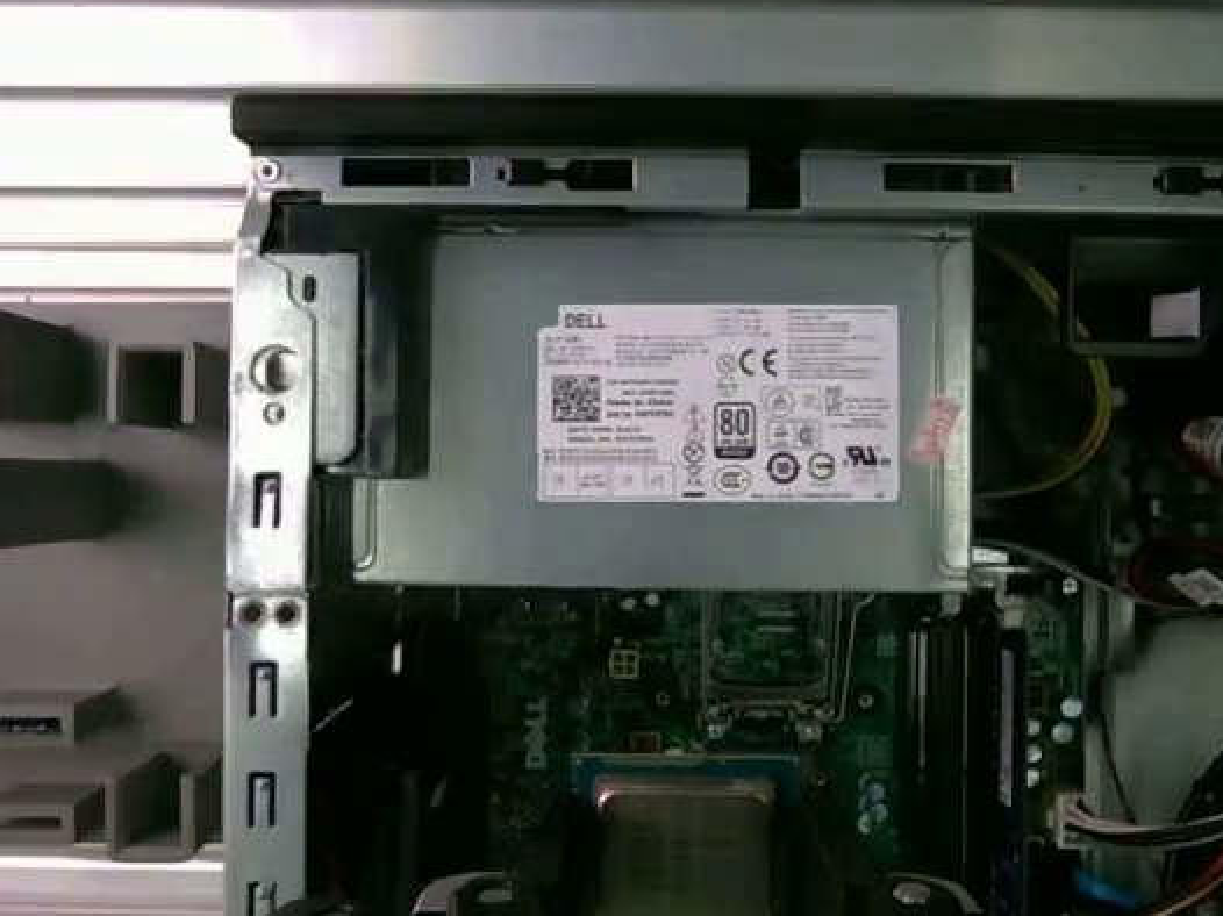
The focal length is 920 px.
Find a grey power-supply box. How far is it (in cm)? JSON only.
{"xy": [680, 410], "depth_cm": 19.8}
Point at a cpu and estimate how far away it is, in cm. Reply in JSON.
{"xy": [687, 872], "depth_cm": 14.7}
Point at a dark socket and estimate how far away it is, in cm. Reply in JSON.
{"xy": [773, 652], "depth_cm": 34.0}
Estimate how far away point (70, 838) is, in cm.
32.6
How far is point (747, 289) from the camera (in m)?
0.20
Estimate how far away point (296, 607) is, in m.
0.18
